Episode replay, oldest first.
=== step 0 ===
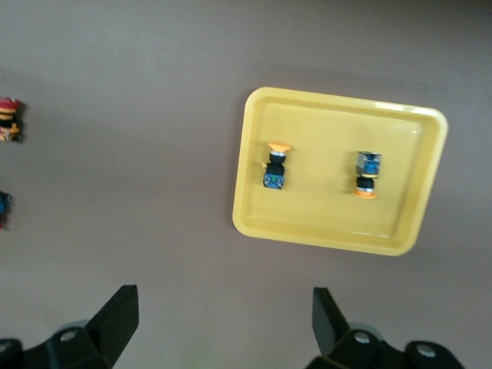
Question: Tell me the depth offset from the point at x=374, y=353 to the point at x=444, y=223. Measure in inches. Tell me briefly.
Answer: By about 17.6 inches.

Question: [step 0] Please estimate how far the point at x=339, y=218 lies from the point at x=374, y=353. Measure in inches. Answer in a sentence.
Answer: It comes to 18.9 inches.

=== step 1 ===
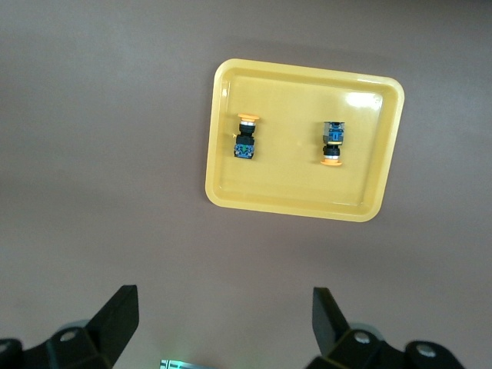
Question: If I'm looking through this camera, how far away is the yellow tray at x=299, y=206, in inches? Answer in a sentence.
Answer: The camera is 22.5 inches from the yellow tray at x=299, y=206.

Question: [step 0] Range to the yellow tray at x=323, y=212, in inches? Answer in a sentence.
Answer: I'd say 21.9 inches.

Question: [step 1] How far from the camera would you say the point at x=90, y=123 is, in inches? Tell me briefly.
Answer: 21.9 inches from the camera.

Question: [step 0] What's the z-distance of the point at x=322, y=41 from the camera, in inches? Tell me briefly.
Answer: Roughly 19.1 inches.

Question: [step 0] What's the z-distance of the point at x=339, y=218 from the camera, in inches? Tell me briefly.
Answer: Approximately 22.0 inches.

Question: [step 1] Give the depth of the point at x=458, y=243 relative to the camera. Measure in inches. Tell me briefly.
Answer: 23.6 inches, roughly.

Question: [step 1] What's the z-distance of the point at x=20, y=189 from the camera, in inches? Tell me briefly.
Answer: Estimated at 23.1 inches.

